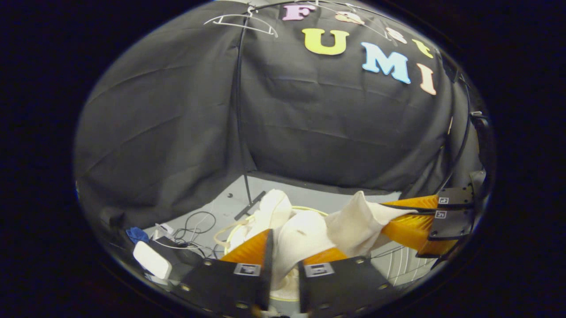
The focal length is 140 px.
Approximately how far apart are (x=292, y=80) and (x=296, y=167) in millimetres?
693

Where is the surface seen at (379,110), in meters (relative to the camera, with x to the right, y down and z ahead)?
(0.579, -0.345, 0.643)

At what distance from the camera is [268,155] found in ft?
3.493

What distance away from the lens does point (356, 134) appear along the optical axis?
779mm

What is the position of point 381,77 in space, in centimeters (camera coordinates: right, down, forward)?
(57.2, -54.9, 51.9)

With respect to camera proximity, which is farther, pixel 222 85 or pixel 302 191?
pixel 302 191

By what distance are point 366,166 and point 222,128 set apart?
1.061 m

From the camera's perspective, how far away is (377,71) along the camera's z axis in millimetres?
501

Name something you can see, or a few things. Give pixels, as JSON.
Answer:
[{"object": "cream cotton garment", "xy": [309, 230]}]

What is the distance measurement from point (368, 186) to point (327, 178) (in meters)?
0.381

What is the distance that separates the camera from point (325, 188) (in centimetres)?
106.9

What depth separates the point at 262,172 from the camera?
1193 millimetres

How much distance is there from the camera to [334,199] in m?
0.977

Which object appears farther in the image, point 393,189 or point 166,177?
point 393,189

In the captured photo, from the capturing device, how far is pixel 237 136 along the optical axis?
1.033 metres

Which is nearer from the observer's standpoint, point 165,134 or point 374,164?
point 165,134

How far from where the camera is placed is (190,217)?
2.595 feet

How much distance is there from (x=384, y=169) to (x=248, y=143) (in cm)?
106.2
